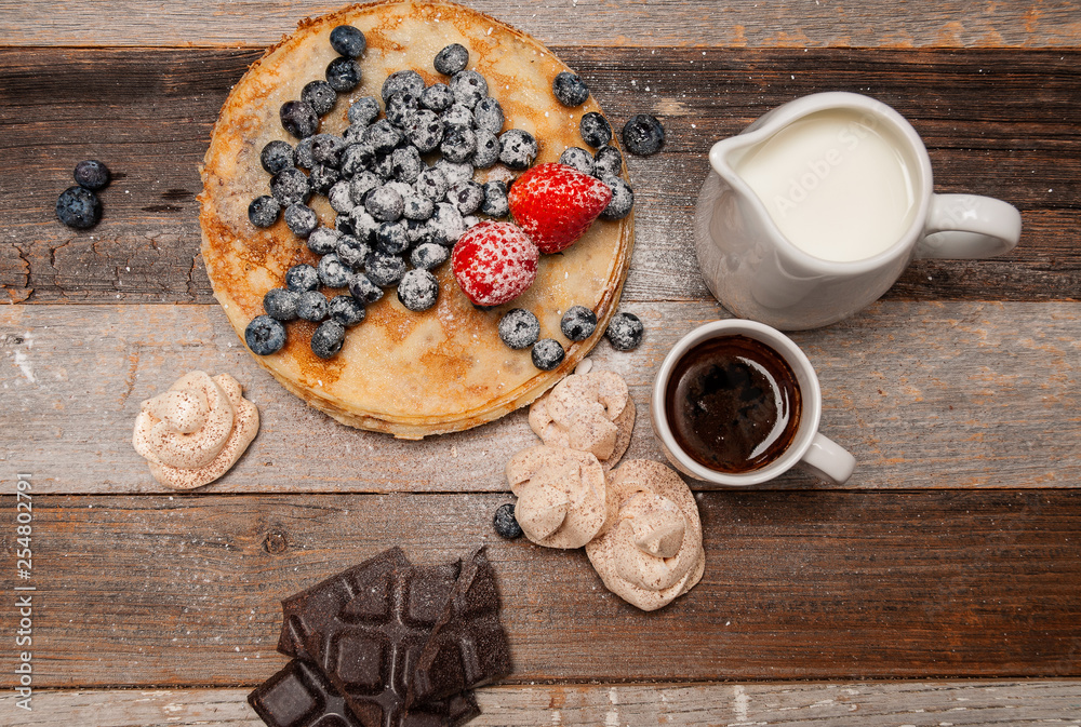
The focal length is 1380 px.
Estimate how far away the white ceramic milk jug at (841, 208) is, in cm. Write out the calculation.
Edges: (724, 306), (995, 198)
True span ≈ 12.4 cm
Apparent span = √((995 − 724)² + (306 − 198)²) = 292 px
Distance from the camera = focal length × true span / apparent span = 1380 × 12.4 / 292 = 58.6 cm
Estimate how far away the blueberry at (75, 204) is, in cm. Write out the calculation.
Edges: (55, 206), (101, 206)
True span ≈ 2.2 cm
Apparent span = 101 − 55 = 46 px
Distance from the camera = focal length × true span / apparent span = 1380 × 2.2 / 46 = 66.0 cm
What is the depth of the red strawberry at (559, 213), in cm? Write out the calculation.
Edges: (533, 241), (603, 181)
True span ≈ 4.1 cm
Apparent span = √((603 − 533)² + (241 − 181)²) = 92 px
Distance from the camera = focal length × true span / apparent span = 1380 × 4.1 / 92 = 61.5 cm
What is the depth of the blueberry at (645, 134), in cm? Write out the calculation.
Edges: (621, 134), (664, 134)
True span ≈ 2.1 cm
Apparent span = 664 − 621 = 43 px
Distance from the camera = focal length × true span / apparent span = 1380 × 2.1 / 43 = 67.4 cm
